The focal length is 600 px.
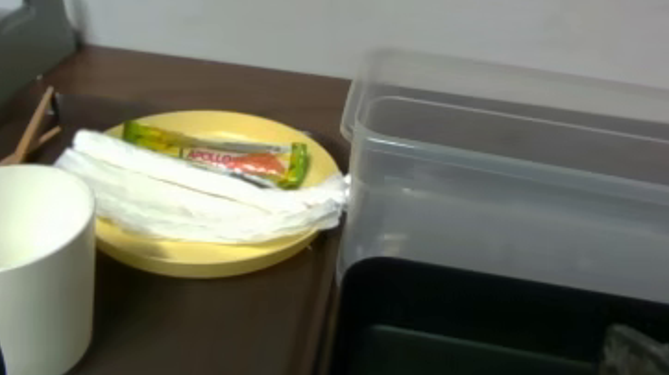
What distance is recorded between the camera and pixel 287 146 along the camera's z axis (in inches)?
17.86

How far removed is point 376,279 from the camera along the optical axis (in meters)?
0.319

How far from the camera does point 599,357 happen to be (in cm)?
32.3

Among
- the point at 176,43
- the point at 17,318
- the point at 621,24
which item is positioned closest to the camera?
the point at 17,318

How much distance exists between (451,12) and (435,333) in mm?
345

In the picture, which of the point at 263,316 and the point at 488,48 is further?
the point at 488,48

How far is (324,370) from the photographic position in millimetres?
285

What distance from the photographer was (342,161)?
466 mm

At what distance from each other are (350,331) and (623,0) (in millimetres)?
414

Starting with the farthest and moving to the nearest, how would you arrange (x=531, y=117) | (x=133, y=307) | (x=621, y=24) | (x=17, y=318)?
(x=621, y=24) > (x=531, y=117) > (x=133, y=307) > (x=17, y=318)

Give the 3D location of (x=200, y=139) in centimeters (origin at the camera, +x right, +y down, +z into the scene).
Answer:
(-10.4, -3.7, 45.9)

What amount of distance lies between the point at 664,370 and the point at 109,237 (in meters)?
0.329

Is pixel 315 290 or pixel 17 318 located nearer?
pixel 17 318

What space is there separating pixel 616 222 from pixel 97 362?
1.116 feet

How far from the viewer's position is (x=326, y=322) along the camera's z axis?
0.327 meters

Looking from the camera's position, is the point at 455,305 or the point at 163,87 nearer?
the point at 455,305

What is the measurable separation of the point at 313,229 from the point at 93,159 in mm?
160

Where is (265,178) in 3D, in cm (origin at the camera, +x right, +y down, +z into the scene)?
(-4.9, -0.7, 41.7)

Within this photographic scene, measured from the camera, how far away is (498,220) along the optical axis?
406mm

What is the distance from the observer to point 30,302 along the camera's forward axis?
0.234 metres

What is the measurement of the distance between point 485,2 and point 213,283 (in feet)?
1.239

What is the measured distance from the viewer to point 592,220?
42.1cm

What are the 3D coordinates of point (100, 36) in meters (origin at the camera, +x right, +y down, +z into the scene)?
(-0.252, -0.163, 0.620)
